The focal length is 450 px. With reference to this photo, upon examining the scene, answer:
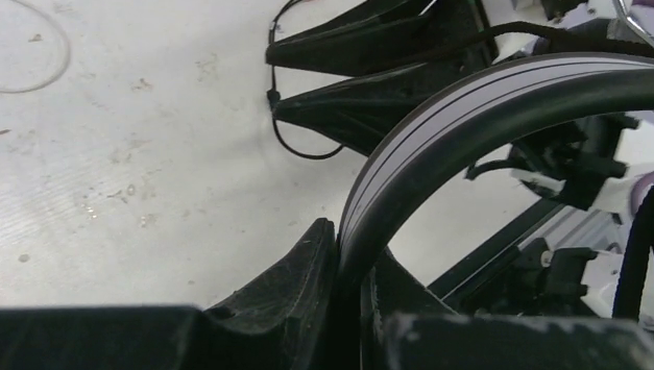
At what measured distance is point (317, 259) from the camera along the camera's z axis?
0.341ft

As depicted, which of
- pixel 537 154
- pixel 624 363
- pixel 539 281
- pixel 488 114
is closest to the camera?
pixel 624 363

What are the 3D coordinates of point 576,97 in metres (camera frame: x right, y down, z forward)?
(0.046, -0.016, 0.079)

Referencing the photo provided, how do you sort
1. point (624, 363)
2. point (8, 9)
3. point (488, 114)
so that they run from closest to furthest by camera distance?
point (624, 363)
point (488, 114)
point (8, 9)

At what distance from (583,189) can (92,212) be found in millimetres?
422

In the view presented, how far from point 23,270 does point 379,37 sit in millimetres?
356

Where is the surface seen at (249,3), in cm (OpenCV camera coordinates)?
(-8.9, -21.1, 53.0)

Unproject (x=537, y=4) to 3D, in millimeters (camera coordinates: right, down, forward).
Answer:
(108, -93, 221)

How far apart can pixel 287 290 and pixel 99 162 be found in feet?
1.341

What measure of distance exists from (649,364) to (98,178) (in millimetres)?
469

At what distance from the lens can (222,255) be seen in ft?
1.564

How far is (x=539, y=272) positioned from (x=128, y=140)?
524mm

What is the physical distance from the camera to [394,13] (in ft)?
0.864

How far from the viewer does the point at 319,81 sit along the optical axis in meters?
0.553

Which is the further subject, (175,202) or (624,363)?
(175,202)

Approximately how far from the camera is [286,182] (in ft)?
1.701

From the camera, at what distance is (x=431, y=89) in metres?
0.242

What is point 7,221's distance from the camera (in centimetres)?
40.3

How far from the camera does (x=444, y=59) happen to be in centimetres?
24.1

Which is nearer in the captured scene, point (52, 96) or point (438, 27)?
point (438, 27)

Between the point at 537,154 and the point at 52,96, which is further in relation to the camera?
the point at 52,96

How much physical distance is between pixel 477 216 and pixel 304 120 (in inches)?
17.30

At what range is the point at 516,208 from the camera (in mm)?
676
